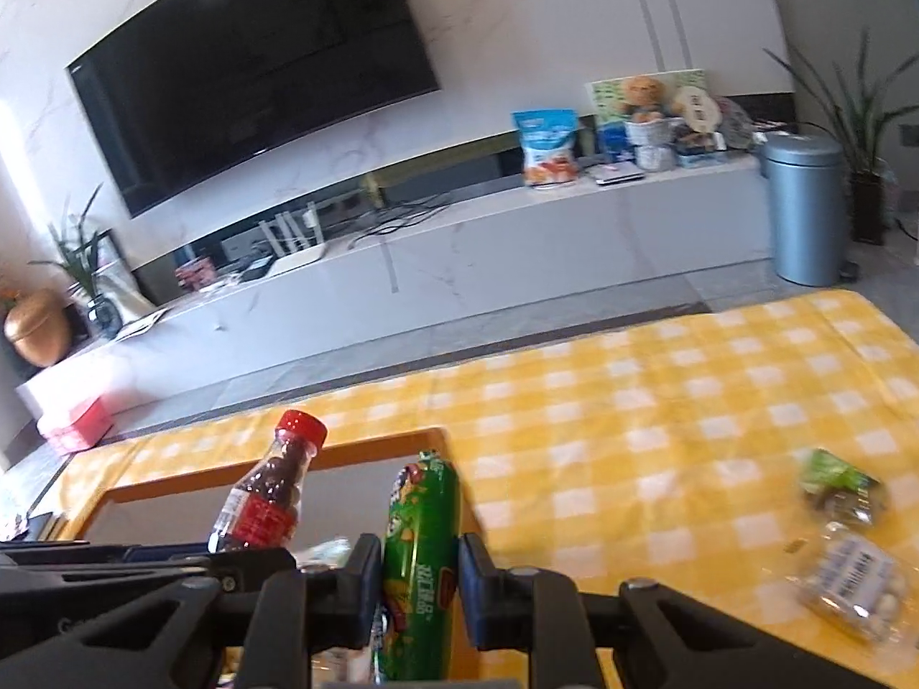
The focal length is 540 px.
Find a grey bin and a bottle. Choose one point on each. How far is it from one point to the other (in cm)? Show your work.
Grey bin: pixel (803, 208), depth ≈ 106.0 cm
Bottle: pixel (271, 496), depth ≈ 21.0 cm
Gap across the image ≈ 120.3 cm
Depth gap = 106.0 − 21.0 = 85.0 cm
Total distance = √(gap across the image² + depth gap²) = √(120.3² + 85.0²) = 147.3 cm
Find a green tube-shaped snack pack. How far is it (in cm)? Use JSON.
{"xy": [419, 567], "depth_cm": 12.2}
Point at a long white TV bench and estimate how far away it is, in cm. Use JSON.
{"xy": [501, 237], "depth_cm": 143.3}
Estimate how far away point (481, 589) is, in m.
0.10
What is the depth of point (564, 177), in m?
1.45
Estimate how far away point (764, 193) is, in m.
1.21
